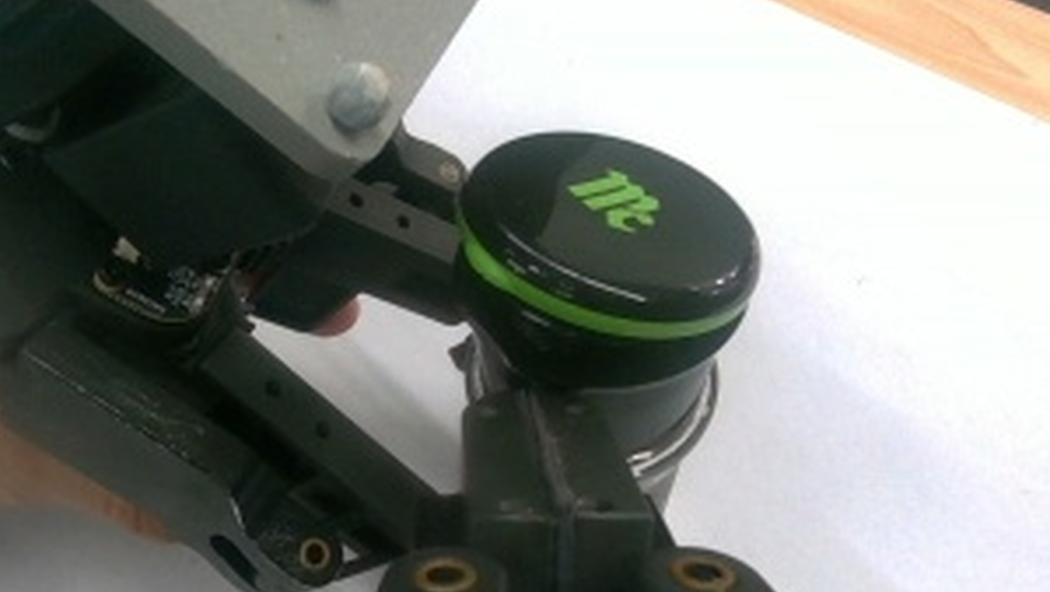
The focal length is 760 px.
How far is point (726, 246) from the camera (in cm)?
9.7
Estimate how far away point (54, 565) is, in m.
0.202
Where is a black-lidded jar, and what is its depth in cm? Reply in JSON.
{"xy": [603, 281], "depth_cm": 9.1}
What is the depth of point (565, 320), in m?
0.095
